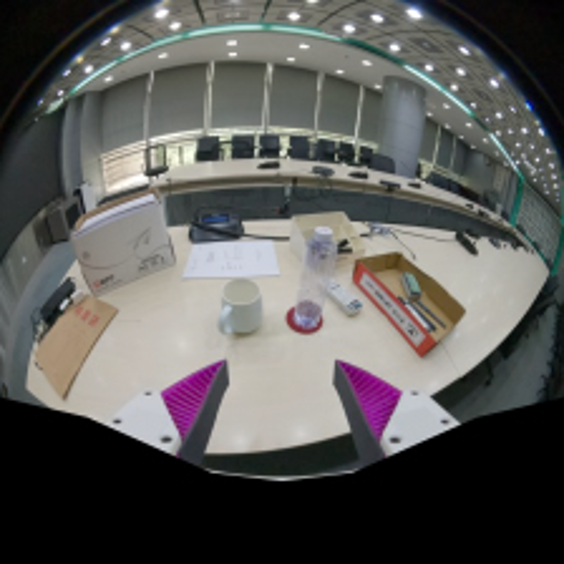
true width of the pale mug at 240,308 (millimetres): 76
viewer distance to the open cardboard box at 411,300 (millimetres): 593
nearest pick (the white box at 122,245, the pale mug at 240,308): pale mug
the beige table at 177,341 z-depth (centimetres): 44.4
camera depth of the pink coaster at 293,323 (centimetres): 51.4
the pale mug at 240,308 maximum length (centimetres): 11.3
